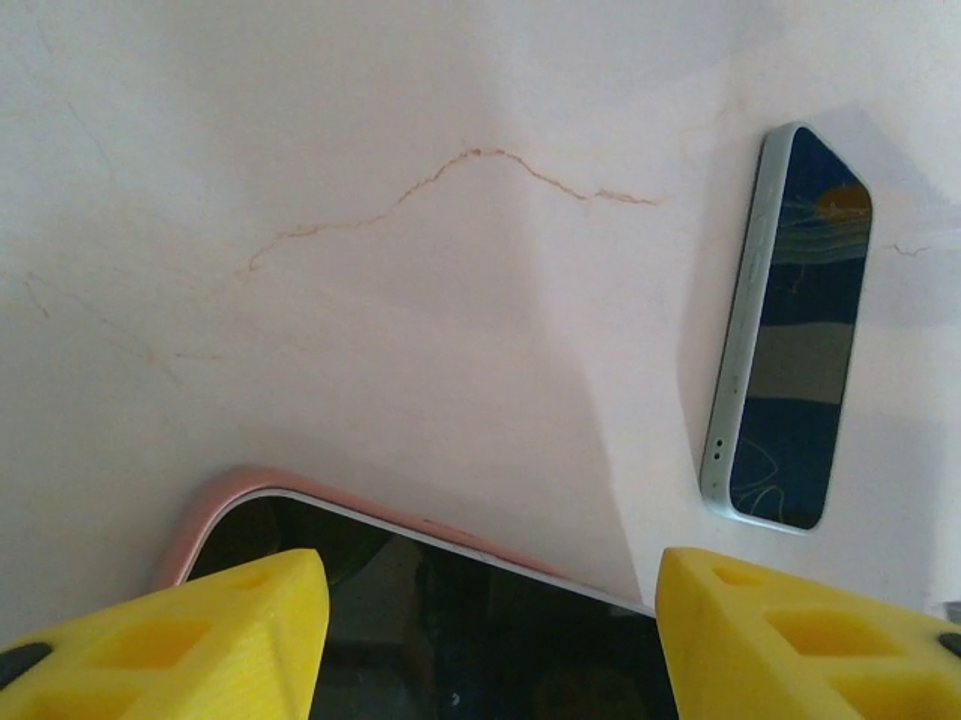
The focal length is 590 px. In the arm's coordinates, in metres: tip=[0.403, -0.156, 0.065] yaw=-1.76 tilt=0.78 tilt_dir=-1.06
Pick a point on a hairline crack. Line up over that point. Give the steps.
Hairline crack: at (451, 165)
Spot straight below the gripper: (374, 526)
Gap right in the picture ~ 0.023 m
Gap up in the picture ~ 0.083 m
Picture right, in the arm's axes = (cos(yaw), sin(yaw)) = (cos(-1.76), sin(-1.76)) = (-0.188, -0.982)
Picture up, in the arm's axes = (-sin(yaw), cos(yaw)) = (0.982, -0.188)
Move = gap right * picture right + gap up * picture up = 0.023 * (-0.188, -0.982) + 0.083 * (0.982, -0.188) = (0.077, -0.038) m
Goal = tip + move = (0.403, -0.156) + (0.077, -0.038) = (0.480, -0.194) m
Length of the move = sqrt(0.077**2 + (-0.038)**2) = 0.086 m
Lined up to begin with (within 0.02 m)? 0.086 >= 0.02, so no
